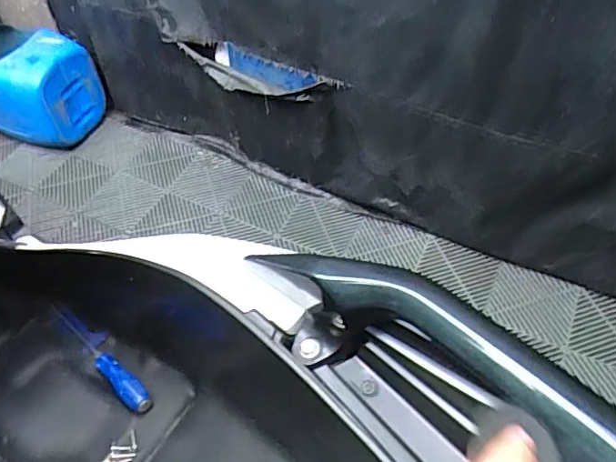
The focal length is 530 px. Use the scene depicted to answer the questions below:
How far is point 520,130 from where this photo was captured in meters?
1.118

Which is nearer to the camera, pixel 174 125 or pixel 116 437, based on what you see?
pixel 116 437

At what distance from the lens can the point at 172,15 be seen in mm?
1383

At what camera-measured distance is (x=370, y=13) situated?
3.646 ft

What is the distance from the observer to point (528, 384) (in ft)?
1.080

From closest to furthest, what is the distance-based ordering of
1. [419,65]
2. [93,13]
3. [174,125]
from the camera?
[419,65] → [93,13] → [174,125]

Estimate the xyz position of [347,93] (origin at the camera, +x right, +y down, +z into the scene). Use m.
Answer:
(0.093, -0.332, 1.275)

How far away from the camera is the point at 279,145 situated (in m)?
1.505

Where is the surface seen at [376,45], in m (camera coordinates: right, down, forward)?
(0.150, -0.412, 1.177)

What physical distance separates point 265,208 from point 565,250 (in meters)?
0.829

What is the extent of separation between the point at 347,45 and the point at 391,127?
221 millimetres

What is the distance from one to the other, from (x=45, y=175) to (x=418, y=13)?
1.307 m

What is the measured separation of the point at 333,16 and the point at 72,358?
854 mm

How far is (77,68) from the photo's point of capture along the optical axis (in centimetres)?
167.2

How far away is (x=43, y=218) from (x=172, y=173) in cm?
43.5

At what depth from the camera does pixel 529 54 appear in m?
1.001

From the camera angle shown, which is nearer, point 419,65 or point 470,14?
point 470,14

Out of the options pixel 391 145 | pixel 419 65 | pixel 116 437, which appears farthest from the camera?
pixel 391 145

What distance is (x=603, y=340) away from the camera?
1.351 metres

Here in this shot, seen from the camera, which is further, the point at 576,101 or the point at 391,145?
the point at 391,145

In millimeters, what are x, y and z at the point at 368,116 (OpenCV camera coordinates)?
(146, -279, 1299)

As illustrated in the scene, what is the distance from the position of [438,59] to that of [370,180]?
0.448m

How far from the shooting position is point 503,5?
0.947 meters
